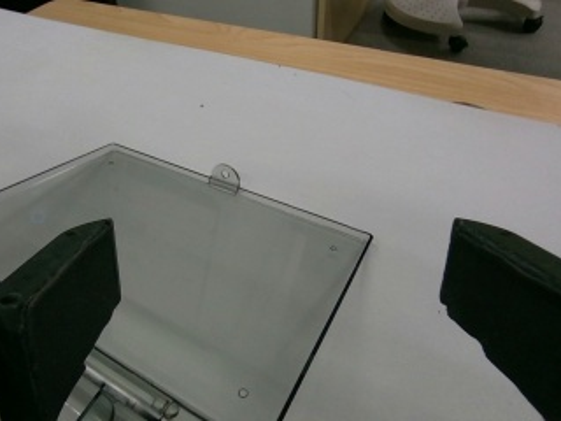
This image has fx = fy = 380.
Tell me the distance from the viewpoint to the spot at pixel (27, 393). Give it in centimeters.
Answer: 5.7 cm
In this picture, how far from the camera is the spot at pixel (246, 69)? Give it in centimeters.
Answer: 32.0 cm
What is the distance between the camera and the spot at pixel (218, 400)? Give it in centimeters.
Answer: 15.0 cm
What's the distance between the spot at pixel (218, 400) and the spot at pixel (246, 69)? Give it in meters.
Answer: 0.259 m
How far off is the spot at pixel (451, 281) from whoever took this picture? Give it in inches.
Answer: 3.5 in
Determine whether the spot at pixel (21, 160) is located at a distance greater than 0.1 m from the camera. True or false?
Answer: true
